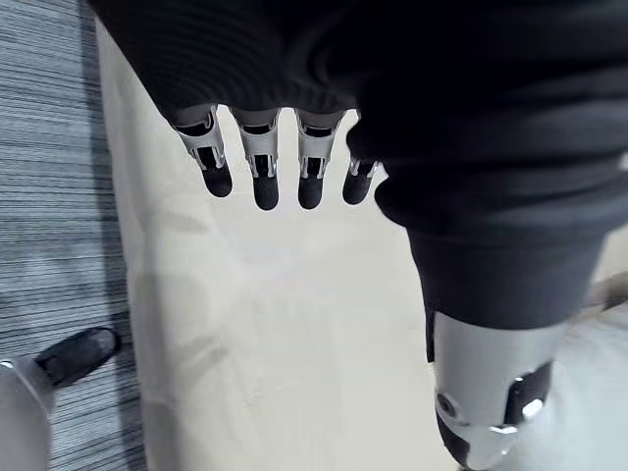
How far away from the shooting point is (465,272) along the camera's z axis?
6.2cm

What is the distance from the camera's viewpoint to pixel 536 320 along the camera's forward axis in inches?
2.44

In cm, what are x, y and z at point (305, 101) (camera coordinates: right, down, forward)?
(-0.4, -3.9, 8.0)

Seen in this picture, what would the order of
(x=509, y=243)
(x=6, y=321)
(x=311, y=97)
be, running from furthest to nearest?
1. (x=6, y=321)
2. (x=311, y=97)
3. (x=509, y=243)

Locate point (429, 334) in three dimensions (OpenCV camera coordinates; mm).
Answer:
(30, 25, 83)

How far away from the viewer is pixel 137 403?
22.05 inches

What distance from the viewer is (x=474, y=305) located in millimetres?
65

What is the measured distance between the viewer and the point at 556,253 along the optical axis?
52 mm

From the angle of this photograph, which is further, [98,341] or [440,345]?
[98,341]

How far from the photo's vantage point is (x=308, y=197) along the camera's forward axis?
171 mm

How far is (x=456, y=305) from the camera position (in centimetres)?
6.8

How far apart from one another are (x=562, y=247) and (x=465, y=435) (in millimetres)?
63

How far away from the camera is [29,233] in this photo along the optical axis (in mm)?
524

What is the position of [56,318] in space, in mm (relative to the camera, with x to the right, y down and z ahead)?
(-468, 130, 521)

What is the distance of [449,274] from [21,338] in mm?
696

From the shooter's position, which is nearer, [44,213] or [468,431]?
[468,431]

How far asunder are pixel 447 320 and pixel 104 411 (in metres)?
0.681

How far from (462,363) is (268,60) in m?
0.085

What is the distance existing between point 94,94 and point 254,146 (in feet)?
2.295

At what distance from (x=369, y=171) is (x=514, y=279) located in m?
0.101

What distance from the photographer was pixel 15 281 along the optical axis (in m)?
0.502

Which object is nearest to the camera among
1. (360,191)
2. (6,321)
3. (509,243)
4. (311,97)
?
(509,243)

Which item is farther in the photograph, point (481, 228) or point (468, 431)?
point (468, 431)
